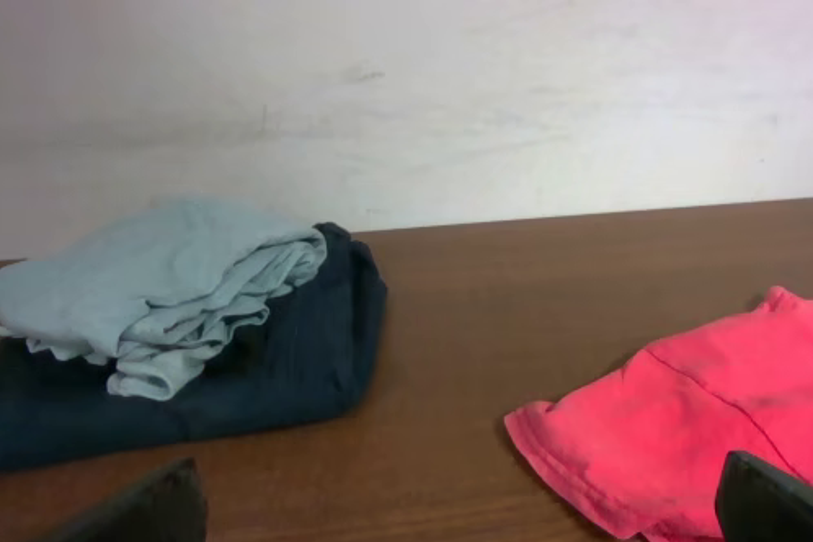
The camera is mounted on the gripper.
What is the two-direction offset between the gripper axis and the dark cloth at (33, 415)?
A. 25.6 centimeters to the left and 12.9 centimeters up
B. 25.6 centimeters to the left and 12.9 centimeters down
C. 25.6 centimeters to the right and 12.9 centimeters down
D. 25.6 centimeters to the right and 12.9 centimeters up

B. 25.6 centimeters to the left and 12.9 centimeters down

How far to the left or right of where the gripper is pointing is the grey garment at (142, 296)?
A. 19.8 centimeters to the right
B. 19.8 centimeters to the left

B. 19.8 centimeters to the left

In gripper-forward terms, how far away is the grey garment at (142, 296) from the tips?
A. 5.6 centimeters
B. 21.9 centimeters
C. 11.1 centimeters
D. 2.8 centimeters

B. 21.9 centimeters

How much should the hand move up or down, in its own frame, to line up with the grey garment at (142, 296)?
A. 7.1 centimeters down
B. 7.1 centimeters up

A. 7.1 centimeters down

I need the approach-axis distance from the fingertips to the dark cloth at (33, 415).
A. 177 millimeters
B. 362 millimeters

A. 177 millimeters

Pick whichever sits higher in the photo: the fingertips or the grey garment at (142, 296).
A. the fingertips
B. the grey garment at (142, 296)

B. the grey garment at (142, 296)

